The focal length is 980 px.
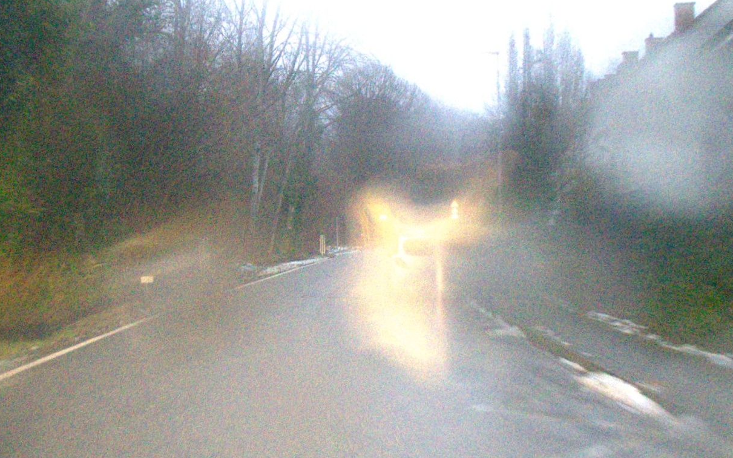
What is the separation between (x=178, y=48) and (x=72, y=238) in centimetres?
768

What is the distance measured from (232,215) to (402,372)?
108ft

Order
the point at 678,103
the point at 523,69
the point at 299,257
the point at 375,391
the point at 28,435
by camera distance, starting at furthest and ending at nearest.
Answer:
1. the point at 299,257
2. the point at 523,69
3. the point at 678,103
4. the point at 375,391
5. the point at 28,435

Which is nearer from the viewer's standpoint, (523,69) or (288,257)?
(523,69)

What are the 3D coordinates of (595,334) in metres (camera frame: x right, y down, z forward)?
(3.15, 1.39, 13.75)

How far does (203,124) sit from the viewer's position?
87.2 ft

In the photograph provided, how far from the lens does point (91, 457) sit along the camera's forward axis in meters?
6.75

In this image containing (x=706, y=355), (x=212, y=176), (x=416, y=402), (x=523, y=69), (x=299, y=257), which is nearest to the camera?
(x=416, y=402)

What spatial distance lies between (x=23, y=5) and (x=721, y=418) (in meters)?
9.94

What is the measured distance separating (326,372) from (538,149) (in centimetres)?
2429

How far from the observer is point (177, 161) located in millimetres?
30412

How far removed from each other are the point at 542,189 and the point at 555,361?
22.7 meters

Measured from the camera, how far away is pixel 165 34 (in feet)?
87.6

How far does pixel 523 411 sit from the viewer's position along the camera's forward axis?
863cm

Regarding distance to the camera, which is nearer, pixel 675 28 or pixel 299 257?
pixel 675 28

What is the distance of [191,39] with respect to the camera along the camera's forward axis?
26648mm

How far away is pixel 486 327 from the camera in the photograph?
55.5 ft

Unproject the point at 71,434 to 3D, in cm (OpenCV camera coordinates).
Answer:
(-225, 150, 734)

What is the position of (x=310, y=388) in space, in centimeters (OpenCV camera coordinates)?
(-56, 152, 978)

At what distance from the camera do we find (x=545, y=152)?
34301 millimetres

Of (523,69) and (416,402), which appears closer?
(416,402)

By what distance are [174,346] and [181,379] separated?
268 cm

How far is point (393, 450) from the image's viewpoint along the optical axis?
7.06 m
